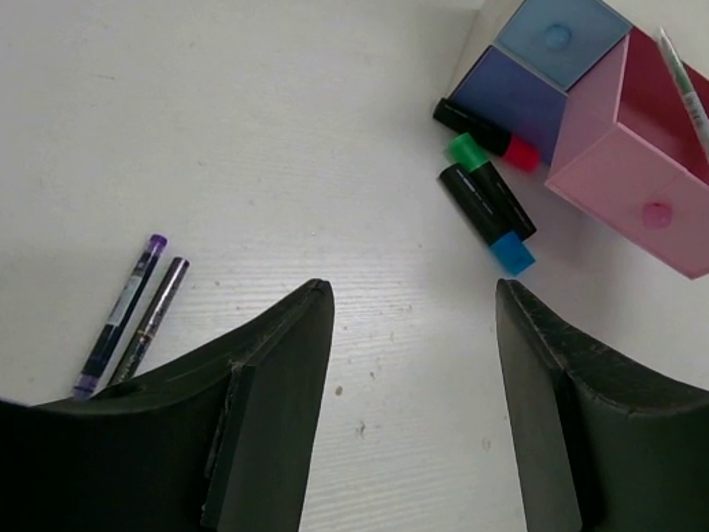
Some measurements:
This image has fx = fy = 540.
With the gripper as reference, the purple pen sits to the left.
The gap between the jaw tips and the blue drawer at x=562, y=28 is about 0.32 metres.
Counting only the direction the gripper points, the purple pen is ahead of the jaw tips by 0.04 metres.
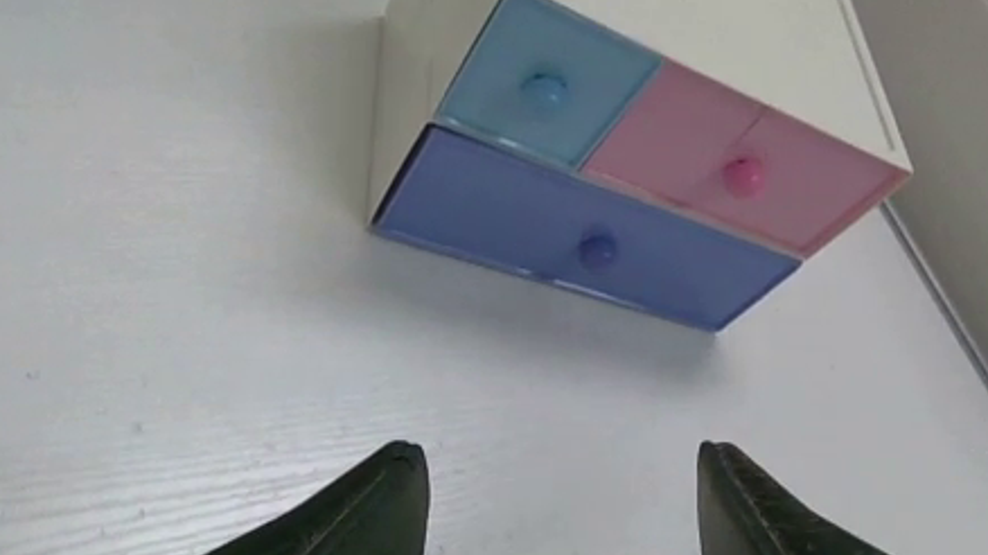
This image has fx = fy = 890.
With the gripper as reference, the pink drawer at x=707, y=152 sits to the right.
The gap between the jaw tips and the light blue drawer at x=547, y=80 is about 0.26 metres.
Counting only the direction the gripper points, the violet-blue drawer at x=470, y=201 is ahead of the jaw tips by 0.25 metres.
